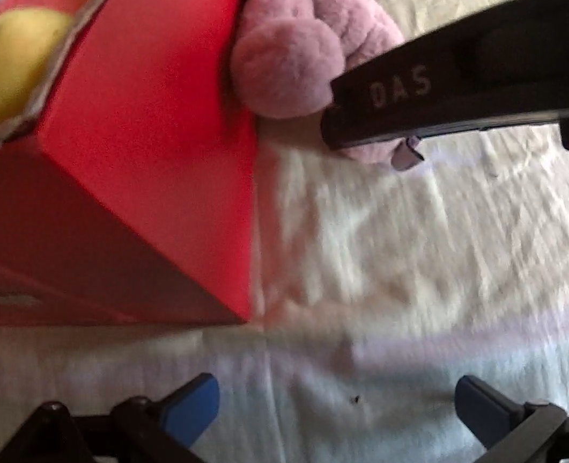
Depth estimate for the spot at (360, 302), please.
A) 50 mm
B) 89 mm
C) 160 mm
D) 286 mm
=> C
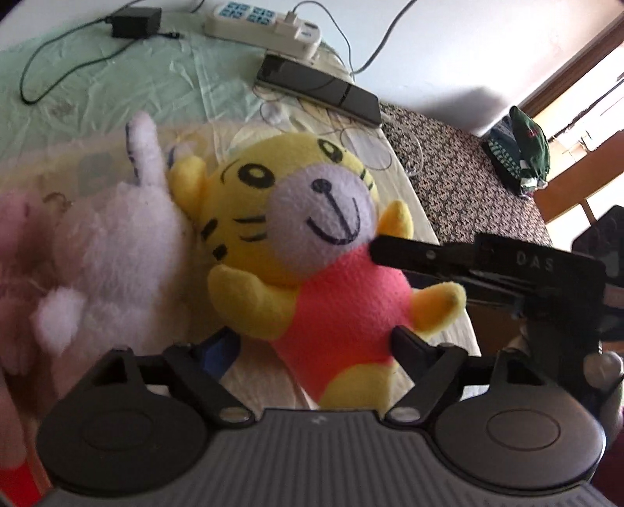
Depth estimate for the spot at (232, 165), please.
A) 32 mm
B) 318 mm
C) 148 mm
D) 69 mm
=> C
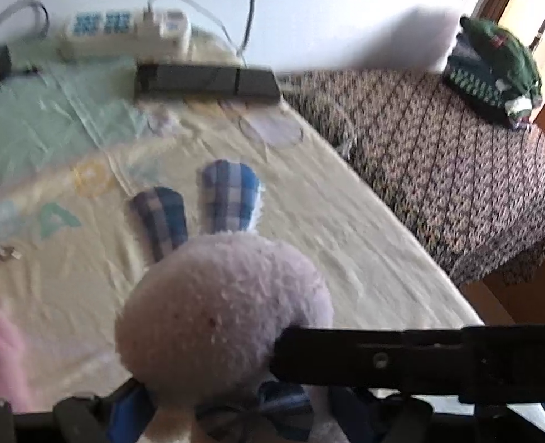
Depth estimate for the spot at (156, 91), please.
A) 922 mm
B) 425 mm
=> B
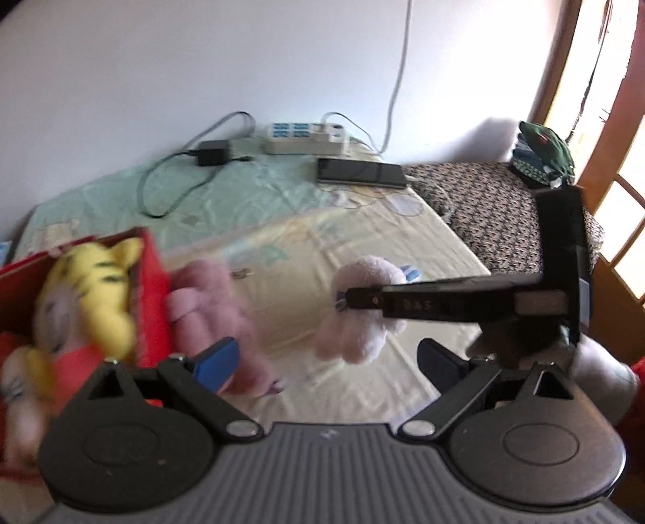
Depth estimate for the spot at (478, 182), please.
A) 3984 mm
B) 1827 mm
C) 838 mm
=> C
